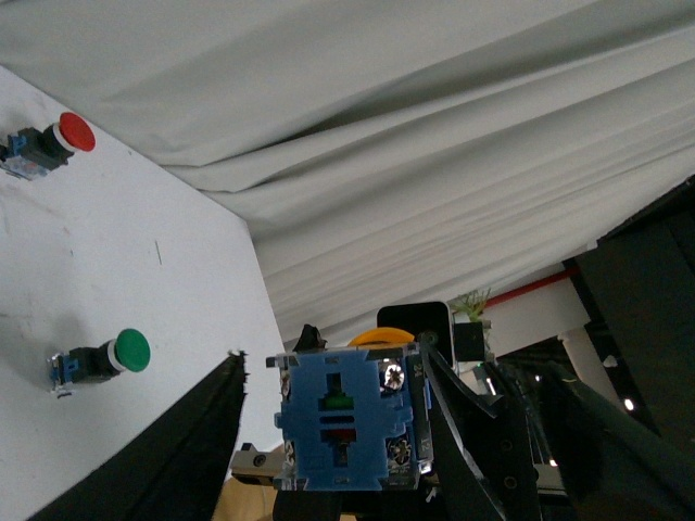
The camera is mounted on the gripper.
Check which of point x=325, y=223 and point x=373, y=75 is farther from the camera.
It's point x=325, y=223.
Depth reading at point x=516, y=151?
Its depth is about 880 mm.
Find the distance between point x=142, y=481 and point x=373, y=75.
It comes to 595 mm.
